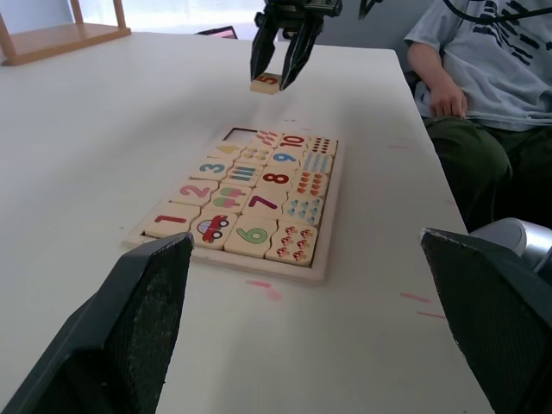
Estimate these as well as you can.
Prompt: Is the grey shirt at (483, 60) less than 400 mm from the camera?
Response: no

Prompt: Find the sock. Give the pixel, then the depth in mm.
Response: no sock visible

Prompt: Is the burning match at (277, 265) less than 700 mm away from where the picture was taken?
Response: not visible

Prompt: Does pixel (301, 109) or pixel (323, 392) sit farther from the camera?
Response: pixel (301, 109)

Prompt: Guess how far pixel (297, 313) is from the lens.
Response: approximately 177 mm

